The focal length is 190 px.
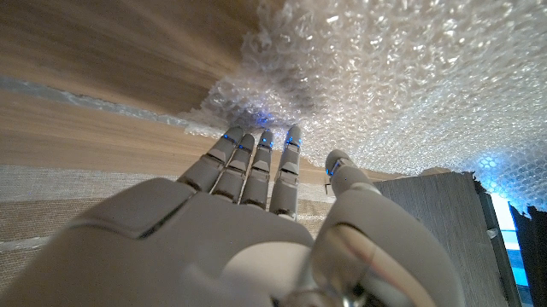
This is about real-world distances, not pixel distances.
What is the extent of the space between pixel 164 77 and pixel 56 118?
119mm

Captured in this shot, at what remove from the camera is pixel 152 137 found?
202 millimetres

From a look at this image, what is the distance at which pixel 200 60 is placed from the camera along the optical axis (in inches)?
3.99

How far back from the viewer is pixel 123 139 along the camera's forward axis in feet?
0.663

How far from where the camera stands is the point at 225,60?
0.102 metres

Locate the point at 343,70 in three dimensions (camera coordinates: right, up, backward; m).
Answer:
(0.039, 0.049, -0.112)

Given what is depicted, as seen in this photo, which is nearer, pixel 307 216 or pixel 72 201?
pixel 72 201

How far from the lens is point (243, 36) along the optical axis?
0.088 metres

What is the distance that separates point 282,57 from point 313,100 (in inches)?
1.79

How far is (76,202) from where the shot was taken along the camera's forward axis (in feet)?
0.988

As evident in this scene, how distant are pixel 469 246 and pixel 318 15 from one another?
2.290 m

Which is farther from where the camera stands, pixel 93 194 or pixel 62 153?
pixel 93 194

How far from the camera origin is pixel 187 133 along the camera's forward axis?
195 mm

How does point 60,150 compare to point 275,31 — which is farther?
point 60,150

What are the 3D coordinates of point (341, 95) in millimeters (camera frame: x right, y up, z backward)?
(46, 42, -134)

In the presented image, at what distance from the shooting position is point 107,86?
119 mm

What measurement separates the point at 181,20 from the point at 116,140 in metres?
0.183
